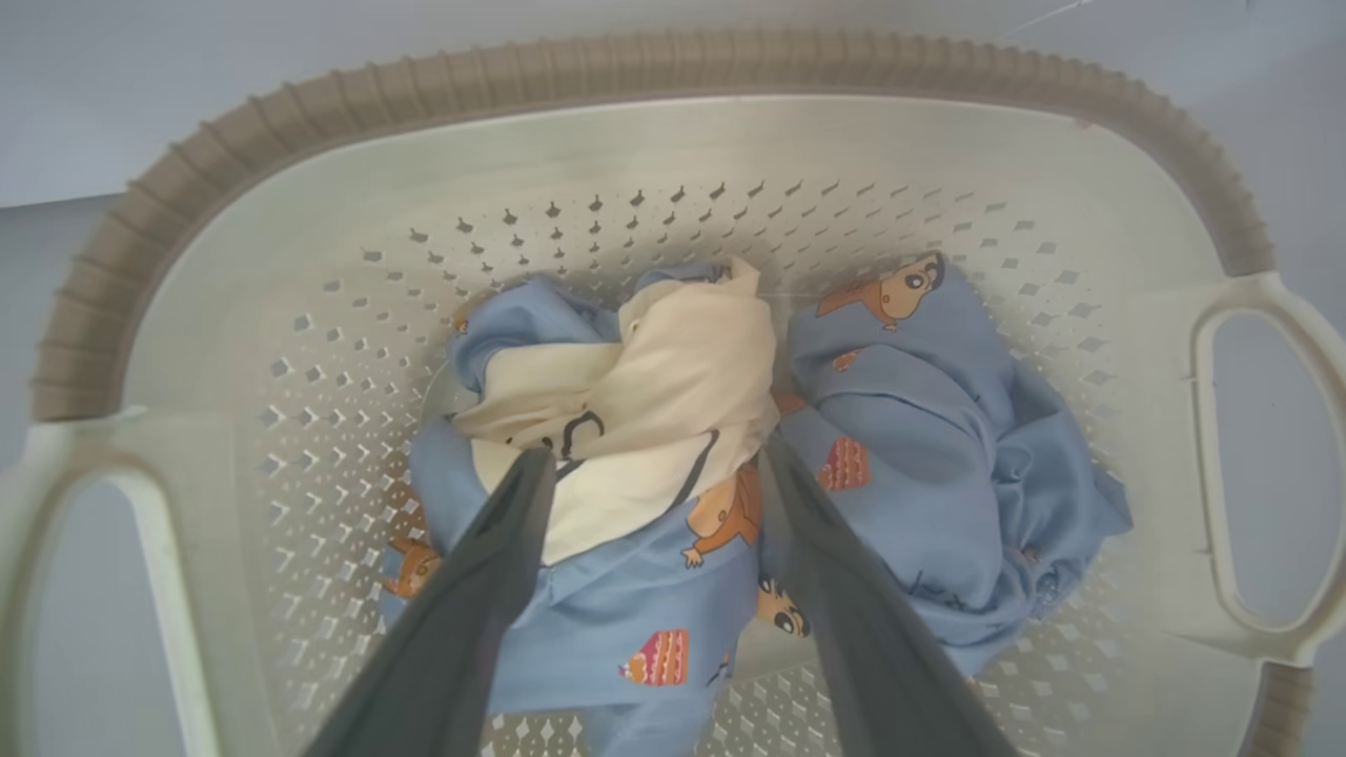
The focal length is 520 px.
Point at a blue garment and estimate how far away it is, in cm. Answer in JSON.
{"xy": [937, 437], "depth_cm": 16.1}
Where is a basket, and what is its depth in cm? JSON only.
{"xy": [259, 355], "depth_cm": 11.2}
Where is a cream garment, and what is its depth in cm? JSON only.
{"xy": [652, 408], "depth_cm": 15.5}
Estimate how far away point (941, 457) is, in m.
0.157
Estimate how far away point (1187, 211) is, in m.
0.126
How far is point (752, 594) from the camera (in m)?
0.167
